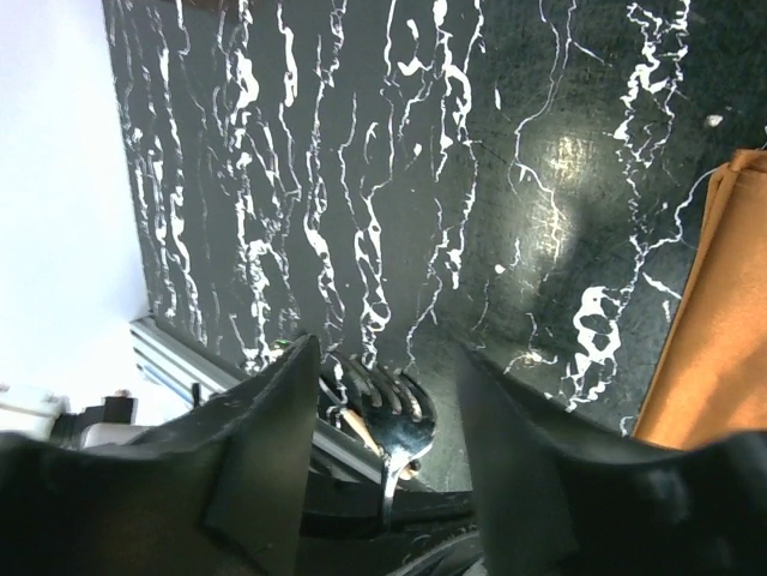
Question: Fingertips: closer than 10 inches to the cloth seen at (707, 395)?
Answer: yep

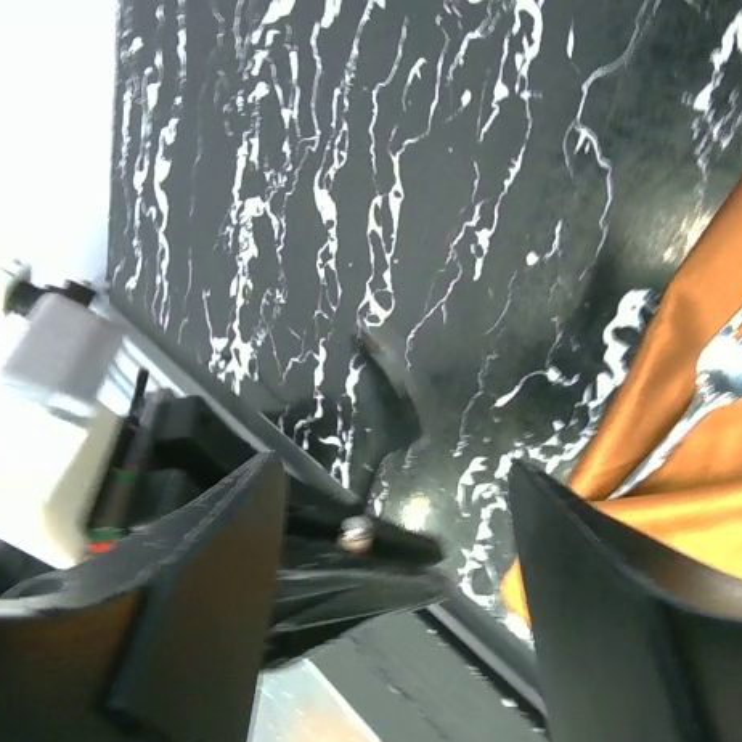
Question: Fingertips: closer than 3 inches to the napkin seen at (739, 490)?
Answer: nope

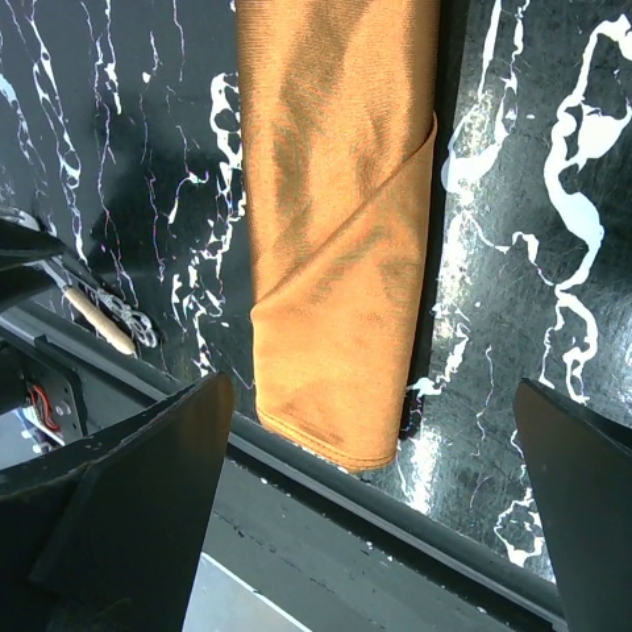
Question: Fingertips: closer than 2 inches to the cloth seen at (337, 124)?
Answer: nope

